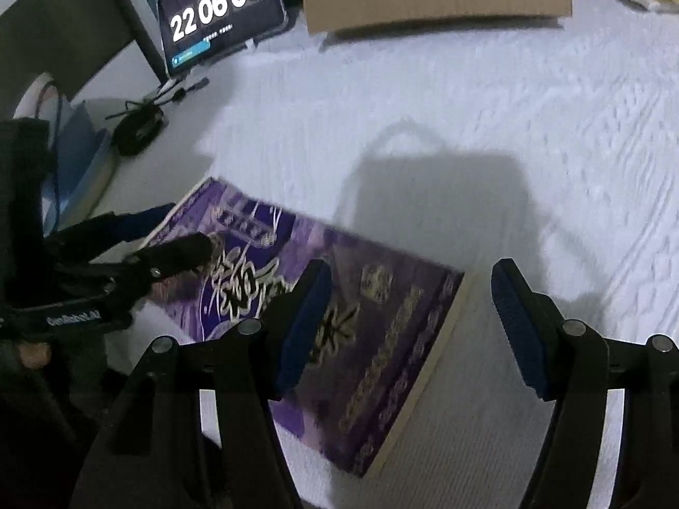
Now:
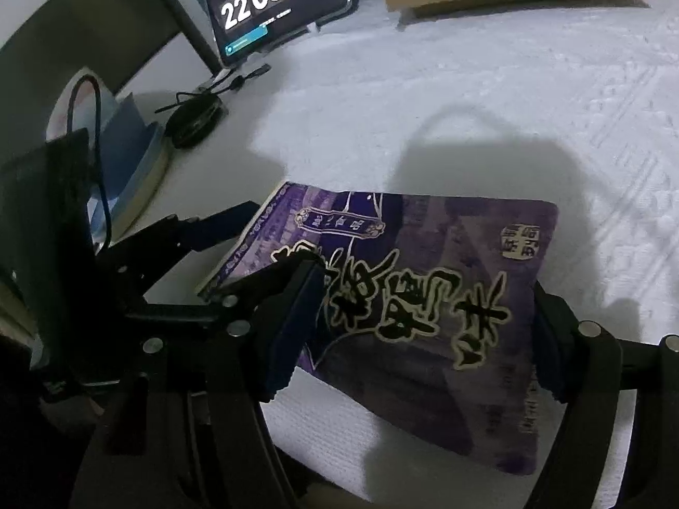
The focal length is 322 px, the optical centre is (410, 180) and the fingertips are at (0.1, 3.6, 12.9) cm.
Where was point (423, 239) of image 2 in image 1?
[300, 256]
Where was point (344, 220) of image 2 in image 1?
[247, 225]
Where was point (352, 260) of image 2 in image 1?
[244, 261]
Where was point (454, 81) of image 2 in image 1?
[353, 103]
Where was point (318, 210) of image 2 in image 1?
[230, 210]
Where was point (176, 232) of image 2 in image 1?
[111, 224]
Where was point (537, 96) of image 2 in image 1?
[419, 118]
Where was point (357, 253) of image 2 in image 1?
[249, 256]
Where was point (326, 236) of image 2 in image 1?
[231, 236]
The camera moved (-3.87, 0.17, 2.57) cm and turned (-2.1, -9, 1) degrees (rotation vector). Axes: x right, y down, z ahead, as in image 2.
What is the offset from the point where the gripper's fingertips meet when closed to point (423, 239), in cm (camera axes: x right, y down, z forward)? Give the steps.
Same point in image 1: (300, 256)
Lens distortion: too large to triangulate
Estimated depth ≈ 13.2 cm
Right of the camera = (x - centre x) * depth / focal length = (423 - 410) * 13.2 / 322 = 0.5 cm
Down from the camera = (y - centre y) * depth / focal length = (239 - 180) * 13.2 / 322 = 2.4 cm
From the fingertips = (right, down, depth) - fingertips = (0.5, 2.4, 13.2) - (0.1, 3.6, 12.9) = (0.4, -1.2, 0.3) cm
If I closed now, would that point be between the fingertips? maybe
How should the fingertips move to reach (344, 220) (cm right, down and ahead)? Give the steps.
Same point in image 1: (247, 225)
Lens distortion: too large to triangulate
Estimated depth ≈ 15.9 cm
Right of the camera = (x - centre x) * depth / focal length = (344 - 410) * 15.9 / 322 = -3.3 cm
Down from the camera = (y - centre y) * depth / focal length = (220 - 180) * 15.9 / 322 = 2.0 cm
From the fingertips = (right, down, depth) - fingertips = (-3.3, 2.0, 15.9) - (0.1, 3.6, 12.9) = (-3.4, -1.6, 3.0) cm
If I closed now, would that point be between the fingertips? no
